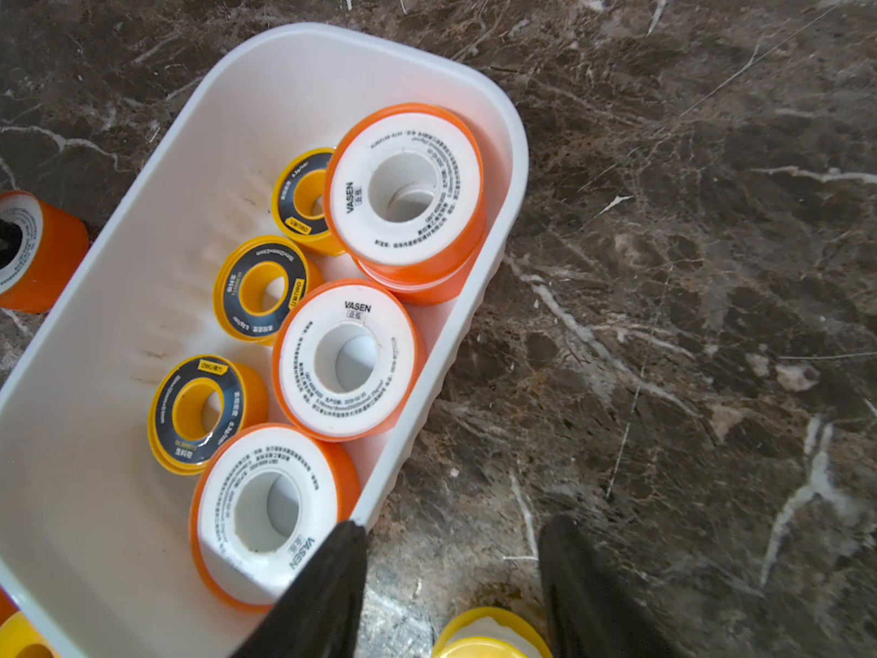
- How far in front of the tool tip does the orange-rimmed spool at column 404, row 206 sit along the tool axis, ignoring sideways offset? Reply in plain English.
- Looking down the gripper's axis, the fingertips are behind the orange-rimmed spool at column 404, row 206 by 4.5 inches.
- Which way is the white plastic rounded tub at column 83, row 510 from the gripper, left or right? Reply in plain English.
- Relative to the end effector, the white plastic rounded tub falls on the left.
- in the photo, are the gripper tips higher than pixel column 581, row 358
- No.
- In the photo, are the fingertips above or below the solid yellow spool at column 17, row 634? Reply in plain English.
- In the photo, the fingertips are above the solid yellow spool at column 17, row 634.
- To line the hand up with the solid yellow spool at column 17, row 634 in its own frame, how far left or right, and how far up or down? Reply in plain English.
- The in-plane displacement from the gripper axis to the solid yellow spool at column 17, row 634 amounts to 8.0 inches to the left and 4.3 inches down.
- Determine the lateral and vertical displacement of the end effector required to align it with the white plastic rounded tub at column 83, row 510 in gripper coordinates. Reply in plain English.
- To line the gripper up with the white plastic rounded tub at column 83, row 510 in its own frame, it should move 6.7 inches to the left and 2.3 inches down.
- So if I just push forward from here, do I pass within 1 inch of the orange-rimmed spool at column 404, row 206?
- No.
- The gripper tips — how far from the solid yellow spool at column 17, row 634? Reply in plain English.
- Measured at the fingertips, my distance to the solid yellow spool at column 17, row 634 is 9.2 inches.
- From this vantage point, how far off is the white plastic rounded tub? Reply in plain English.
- The camera is separated from the white plastic rounded tub by 6.6 inches.
